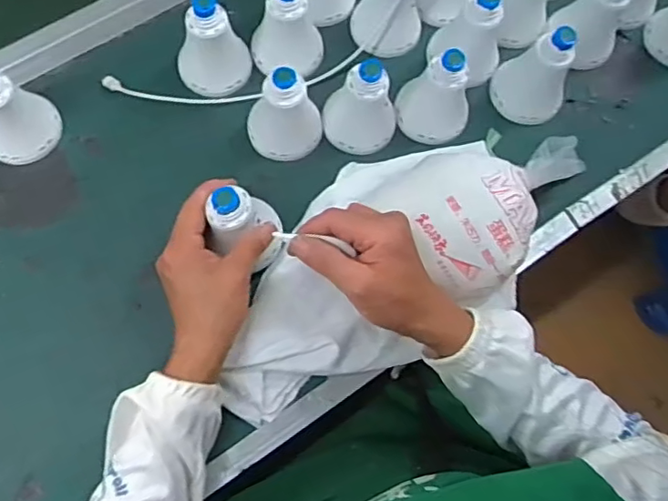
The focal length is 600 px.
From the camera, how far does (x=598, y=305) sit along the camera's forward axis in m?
1.313

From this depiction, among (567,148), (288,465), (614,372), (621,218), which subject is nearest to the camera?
(567,148)

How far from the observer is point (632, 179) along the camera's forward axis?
55.3cm

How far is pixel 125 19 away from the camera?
545 mm

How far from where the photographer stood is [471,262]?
1.485ft

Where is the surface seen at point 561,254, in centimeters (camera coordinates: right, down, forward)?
(52.5, 1.0, 139.7)

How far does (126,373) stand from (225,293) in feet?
0.409

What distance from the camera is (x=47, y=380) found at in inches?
18.34

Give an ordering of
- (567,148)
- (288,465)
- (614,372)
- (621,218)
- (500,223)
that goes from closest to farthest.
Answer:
(500,223) → (567,148) → (288,465) → (621,218) → (614,372)

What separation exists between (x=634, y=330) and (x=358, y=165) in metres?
1.119

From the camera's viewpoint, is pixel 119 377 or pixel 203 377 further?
pixel 119 377

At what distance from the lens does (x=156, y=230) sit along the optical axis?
50.2 cm

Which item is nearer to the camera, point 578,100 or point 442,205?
point 442,205

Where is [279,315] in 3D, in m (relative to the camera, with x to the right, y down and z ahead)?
(-0.042, 0.050, 0.459)

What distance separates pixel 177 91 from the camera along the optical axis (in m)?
0.530

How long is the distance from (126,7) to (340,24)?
0.202 meters

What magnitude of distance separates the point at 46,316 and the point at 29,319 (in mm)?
14

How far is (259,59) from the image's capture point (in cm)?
54.2

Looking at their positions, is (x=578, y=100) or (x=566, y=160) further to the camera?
(x=578, y=100)

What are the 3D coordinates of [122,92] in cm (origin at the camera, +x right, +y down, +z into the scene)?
(-18.9, -14.1, 52.4)

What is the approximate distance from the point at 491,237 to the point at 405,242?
8.7 cm

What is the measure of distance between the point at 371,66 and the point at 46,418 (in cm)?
37.4

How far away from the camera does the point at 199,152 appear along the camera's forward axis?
1.728ft
